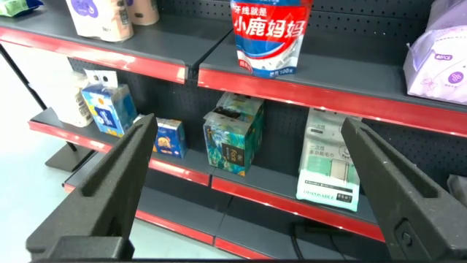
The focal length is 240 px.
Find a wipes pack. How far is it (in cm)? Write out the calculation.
Location: (438, 62)
Edges: (434, 28), (434, 99)
Apparent size = 99 - 28 = 71 px
True size: about 12.2 cm
Distance = focal length * true size / apparent size = 240 * 12.2 / 71 = 41.2 cm
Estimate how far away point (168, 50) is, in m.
0.557
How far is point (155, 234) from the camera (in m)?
1.055
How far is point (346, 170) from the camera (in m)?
0.704
